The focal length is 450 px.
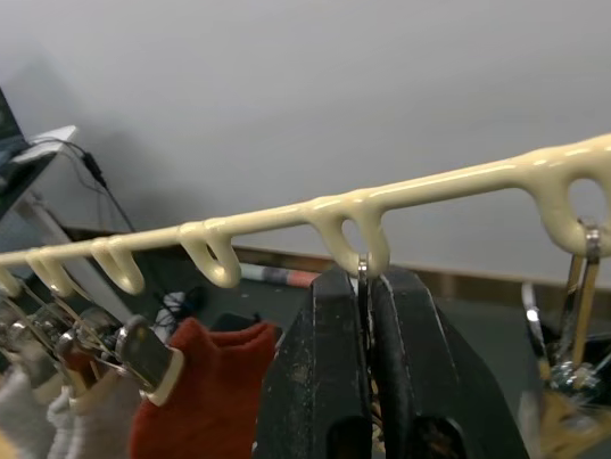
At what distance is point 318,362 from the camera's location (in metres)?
0.065

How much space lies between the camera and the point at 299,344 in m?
0.071

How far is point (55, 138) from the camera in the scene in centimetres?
100.6

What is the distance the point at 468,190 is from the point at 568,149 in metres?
0.018

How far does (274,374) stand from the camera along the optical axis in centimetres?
6.8

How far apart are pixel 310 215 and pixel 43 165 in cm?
102.3

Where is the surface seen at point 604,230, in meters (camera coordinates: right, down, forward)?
(0.052, 0.000, 0.075)

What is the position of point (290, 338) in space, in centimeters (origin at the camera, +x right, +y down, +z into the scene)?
(-0.2, 1.8, 7.3)

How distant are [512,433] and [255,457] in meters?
0.035

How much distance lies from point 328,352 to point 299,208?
36mm

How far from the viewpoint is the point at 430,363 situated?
64 millimetres

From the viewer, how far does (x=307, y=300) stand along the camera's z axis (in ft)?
0.262

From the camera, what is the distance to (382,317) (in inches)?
3.10

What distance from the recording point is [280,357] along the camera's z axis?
0.071 m

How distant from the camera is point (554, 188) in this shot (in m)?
0.072

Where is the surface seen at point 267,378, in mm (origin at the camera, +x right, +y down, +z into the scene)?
(-6, 23, 68)
